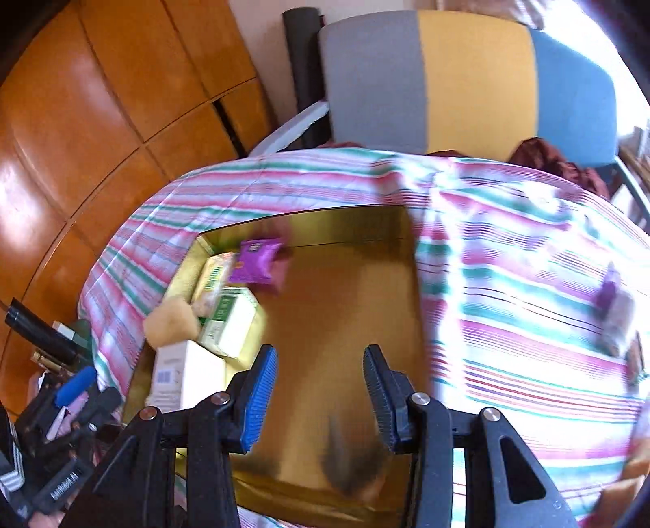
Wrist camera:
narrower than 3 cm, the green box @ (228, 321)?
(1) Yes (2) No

2

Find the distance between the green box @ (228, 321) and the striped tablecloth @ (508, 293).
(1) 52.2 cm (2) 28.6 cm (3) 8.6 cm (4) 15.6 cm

2

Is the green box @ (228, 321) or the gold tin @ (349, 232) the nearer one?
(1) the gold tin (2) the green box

2

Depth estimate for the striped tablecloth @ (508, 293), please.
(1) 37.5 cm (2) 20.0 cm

2

